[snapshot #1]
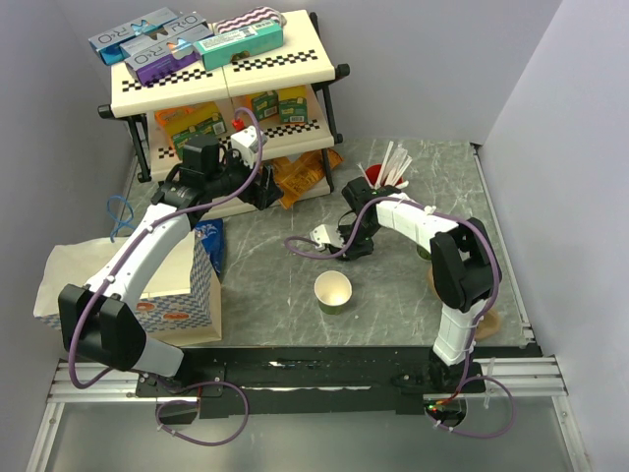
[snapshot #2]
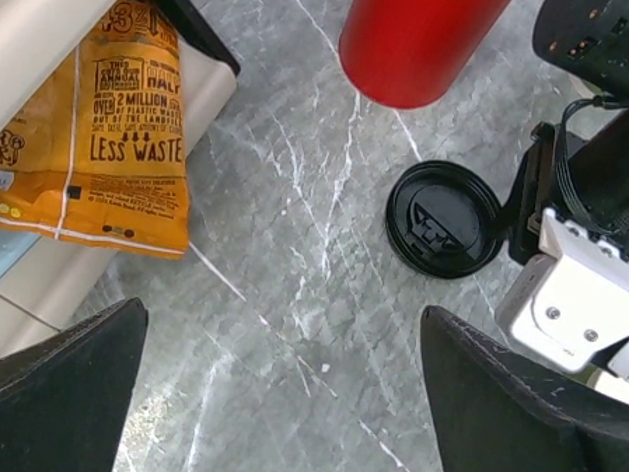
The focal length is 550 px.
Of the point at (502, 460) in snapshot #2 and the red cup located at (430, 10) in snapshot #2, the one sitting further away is the red cup located at (430, 10) in snapshot #2.
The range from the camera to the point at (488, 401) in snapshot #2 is 3.8in.
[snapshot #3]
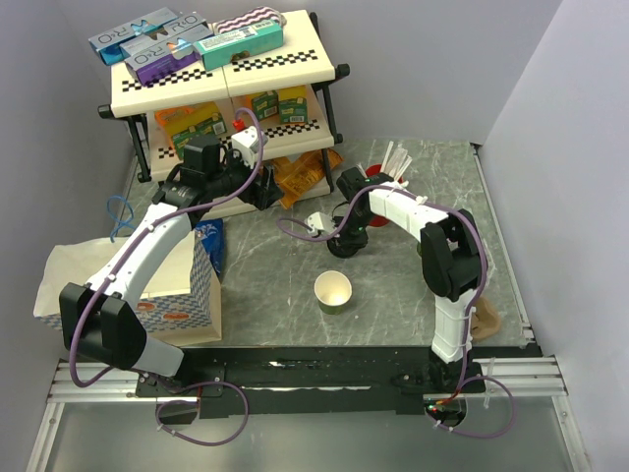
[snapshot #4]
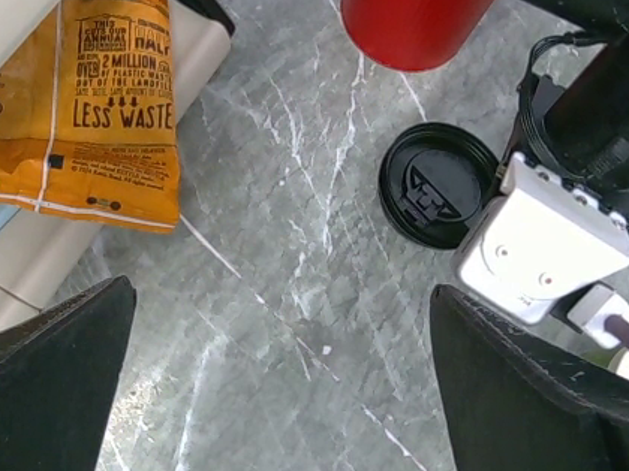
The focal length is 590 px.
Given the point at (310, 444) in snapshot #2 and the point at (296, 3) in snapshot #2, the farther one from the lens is the point at (296, 3) in snapshot #2.
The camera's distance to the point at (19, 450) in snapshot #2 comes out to 3.3in.
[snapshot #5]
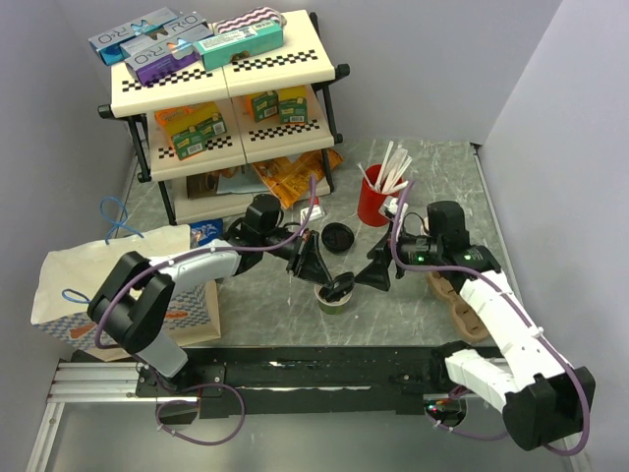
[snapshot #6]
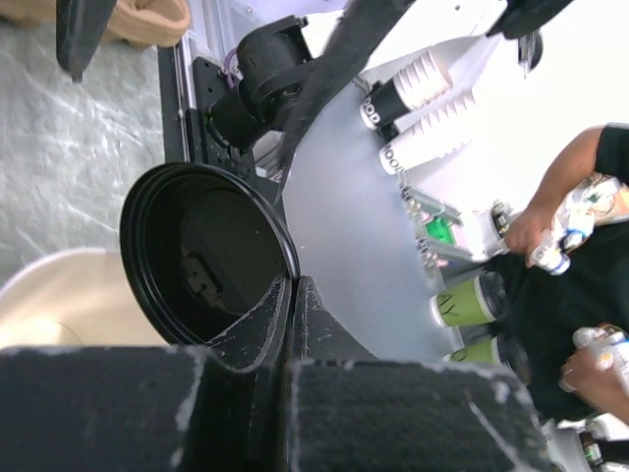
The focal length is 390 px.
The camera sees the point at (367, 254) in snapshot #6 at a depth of 24.4in.
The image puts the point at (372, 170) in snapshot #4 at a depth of 17.2in.
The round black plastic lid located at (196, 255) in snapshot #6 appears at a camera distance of 6.9in.
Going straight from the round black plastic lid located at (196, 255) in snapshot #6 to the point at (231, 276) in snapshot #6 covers 0.8in.
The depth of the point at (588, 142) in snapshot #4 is 10.5in.
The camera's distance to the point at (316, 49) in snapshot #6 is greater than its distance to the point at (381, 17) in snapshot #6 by 9.3in.
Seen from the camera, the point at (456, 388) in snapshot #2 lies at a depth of 4.6in.
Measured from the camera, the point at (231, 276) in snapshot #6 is 6.8in away.
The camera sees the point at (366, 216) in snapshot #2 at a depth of 17.2in.
